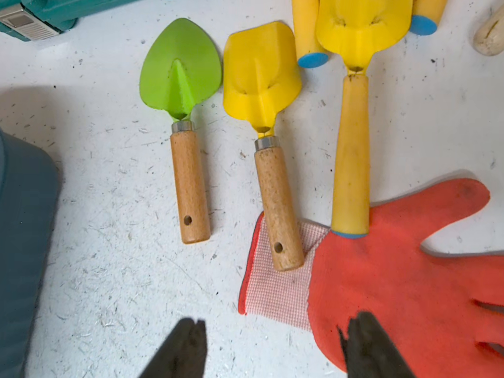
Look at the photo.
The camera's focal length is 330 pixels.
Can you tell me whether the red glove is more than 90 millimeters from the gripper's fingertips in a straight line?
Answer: yes
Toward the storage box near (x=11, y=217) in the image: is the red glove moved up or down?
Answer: up
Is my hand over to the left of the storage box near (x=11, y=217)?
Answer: no
